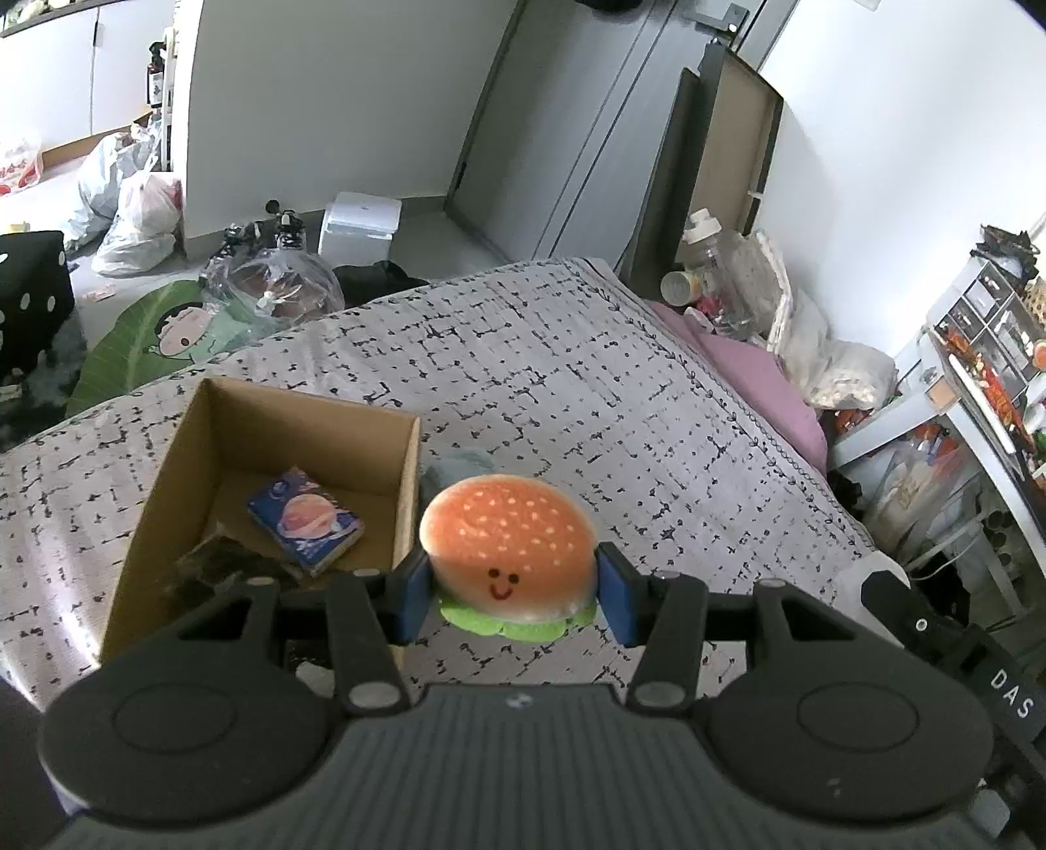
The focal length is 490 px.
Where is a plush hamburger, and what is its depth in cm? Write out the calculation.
Location: (508, 555)
Opposite edges: (429, 557), (595, 559)
Size in pixels = sqrt((595 - 429)^2 + (559 - 557)^2) = 166 px
True size: about 4.3 cm
Distance from the camera = focal length * true size / size in pixels = 490 * 4.3 / 166 = 12.7 cm
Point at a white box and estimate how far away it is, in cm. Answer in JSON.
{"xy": [359, 225], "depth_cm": 113.9}
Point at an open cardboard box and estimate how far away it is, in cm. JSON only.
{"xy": [197, 458], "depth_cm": 26.9}
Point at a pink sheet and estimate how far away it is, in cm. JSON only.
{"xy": [751, 373], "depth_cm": 64.9}
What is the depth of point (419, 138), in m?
1.283
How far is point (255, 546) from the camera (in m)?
0.295
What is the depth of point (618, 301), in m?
0.631
